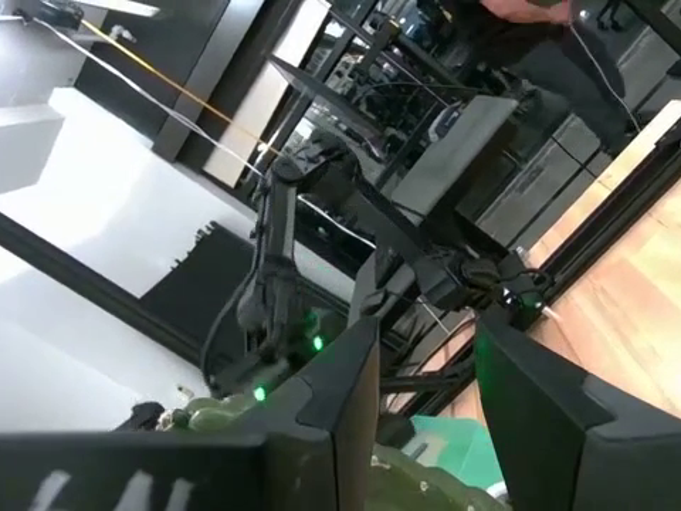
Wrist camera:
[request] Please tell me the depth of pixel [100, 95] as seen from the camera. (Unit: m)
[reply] 3.84 m
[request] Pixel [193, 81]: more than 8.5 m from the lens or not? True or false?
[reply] false
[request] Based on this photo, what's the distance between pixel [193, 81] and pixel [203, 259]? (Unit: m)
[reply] 1.38 m
